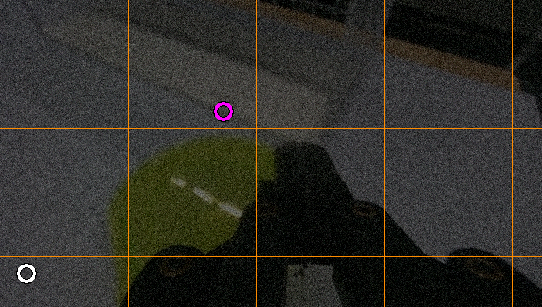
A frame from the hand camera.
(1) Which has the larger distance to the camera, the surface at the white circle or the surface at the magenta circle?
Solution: surface at the magenta circle
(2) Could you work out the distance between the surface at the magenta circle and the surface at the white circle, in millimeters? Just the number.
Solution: 192
